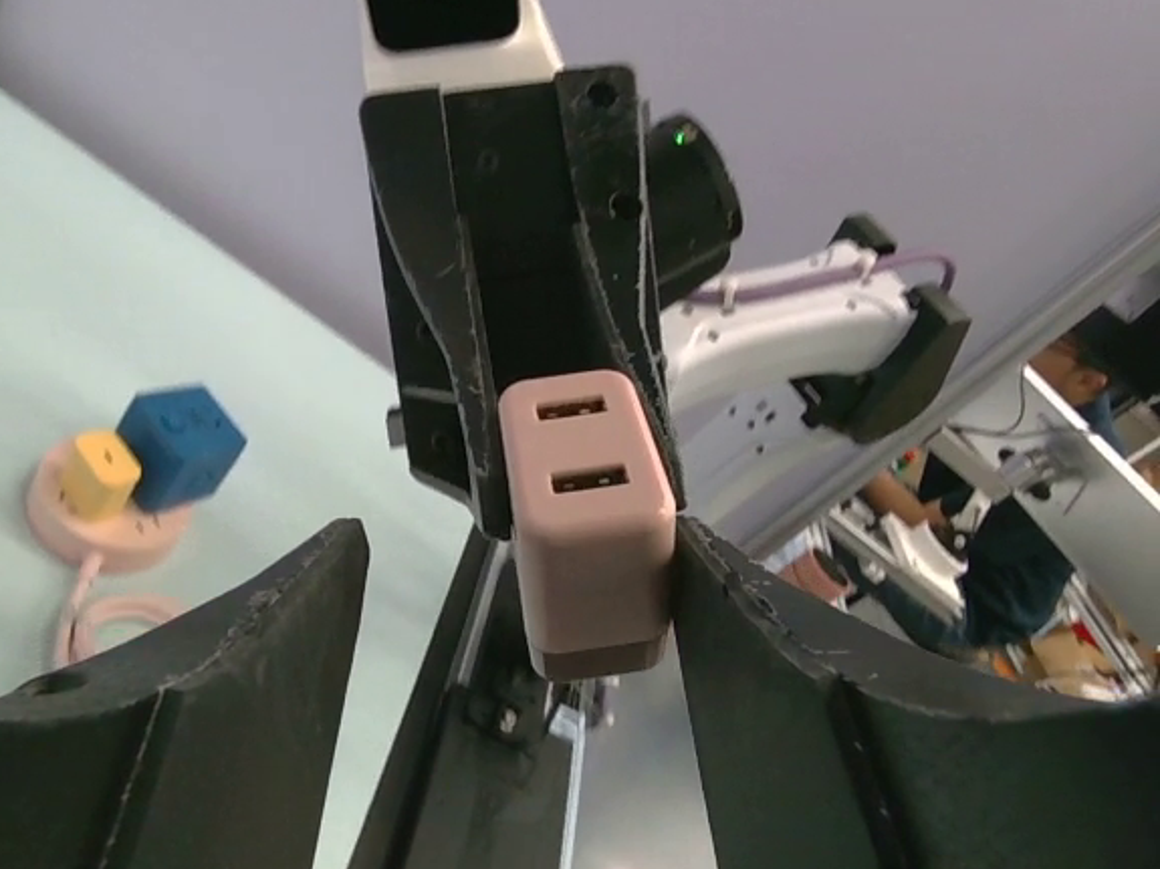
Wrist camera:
Across, is the blue cube bigger than 30 millimetres? Reply YES or NO.

YES

What's the distance to the blue cube from the camera position? No need to be exact. Say it as you would aloud.

five hundred twenty millimetres

